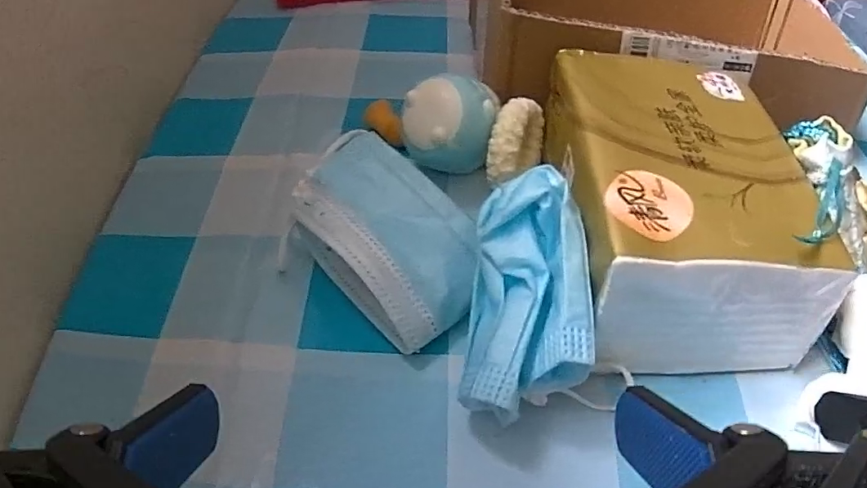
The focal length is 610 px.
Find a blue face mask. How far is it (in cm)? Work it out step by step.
Pixel: (531, 304)
Opposite edges: (523, 396), (549, 166)
Apparent size = √((549 − 523)² + (396 − 166)²) = 231 px
Physical size ≈ 7.8 cm
Depth = focal length × physical size / apparent size = 610 × 7.8 / 231 = 20.6 cm
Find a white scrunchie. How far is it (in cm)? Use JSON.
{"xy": [517, 131], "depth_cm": 25.4}
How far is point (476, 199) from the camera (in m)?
0.277
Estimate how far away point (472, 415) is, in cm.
20.1
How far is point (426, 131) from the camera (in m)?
0.264
